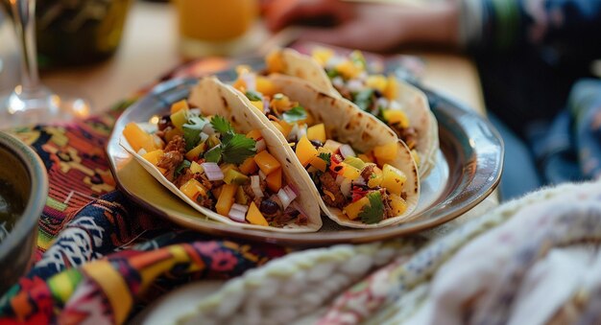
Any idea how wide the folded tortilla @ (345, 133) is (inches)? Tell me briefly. Probably around 2.3 inches.
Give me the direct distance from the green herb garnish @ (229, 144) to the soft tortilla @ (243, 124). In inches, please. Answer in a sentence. It's about 1.2 inches.
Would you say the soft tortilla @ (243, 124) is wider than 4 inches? no
